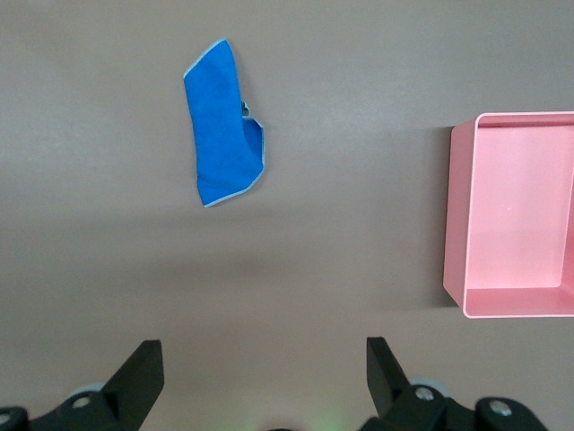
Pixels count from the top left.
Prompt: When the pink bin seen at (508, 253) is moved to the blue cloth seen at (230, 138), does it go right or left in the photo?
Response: Left.

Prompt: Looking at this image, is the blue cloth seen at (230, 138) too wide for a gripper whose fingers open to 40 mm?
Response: Yes.

